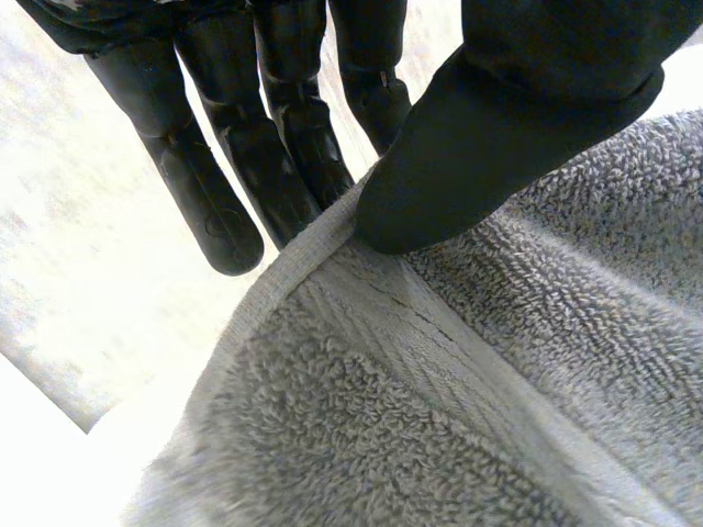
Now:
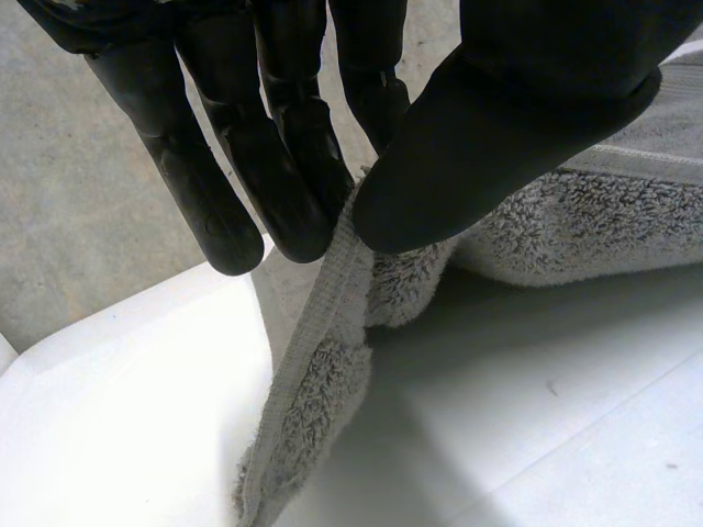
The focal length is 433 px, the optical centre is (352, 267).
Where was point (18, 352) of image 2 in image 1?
[85, 431]
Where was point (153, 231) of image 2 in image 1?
[195, 302]
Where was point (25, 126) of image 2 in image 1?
[69, 225]
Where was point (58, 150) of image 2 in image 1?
[101, 242]
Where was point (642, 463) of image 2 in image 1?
out of view
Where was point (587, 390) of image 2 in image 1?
out of view
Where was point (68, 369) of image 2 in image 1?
[148, 459]
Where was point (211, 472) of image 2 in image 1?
out of view
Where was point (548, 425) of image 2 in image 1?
out of view
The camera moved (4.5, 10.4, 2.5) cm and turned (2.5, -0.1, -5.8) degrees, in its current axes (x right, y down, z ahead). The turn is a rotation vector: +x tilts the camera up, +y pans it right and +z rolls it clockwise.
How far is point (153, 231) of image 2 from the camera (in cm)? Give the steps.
In image 1: (195, 302)
Lens distortion: small
Corrected for the turn = (195, 302) rotated by (-2.5, 0.1, 5.8) degrees = (192, 305)
Parallax in y = 305 - 231 = 74 px
Pixels from centre = 305 - 267 = 38 px
Depth = (focal length * move down - pixels from centre * move ahead) / parallax = (433 * 10.4 - 38 * 2.5) / 74 = (4503.2 - 95) / 74 = 4408.2 / 74 = 59.6 cm
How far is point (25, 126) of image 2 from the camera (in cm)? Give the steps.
In image 1: (69, 225)
Lens distortion: small
Corrected for the turn = (69, 225) rotated by (-2.5, 0.1, 5.8) degrees = (76, 216)
Parallax in y = 216 - 126 = 90 px
Pixels from centre = 216 - 267 = -51 px
Depth = (focal length * move down - pixels from centre * move ahead) / parallax = (433 * 10.4 - (-51) * 2.5) / 90 = (4503.2 - (-127.5)) / 90 = 4630.7 / 90 = 51.5 cm
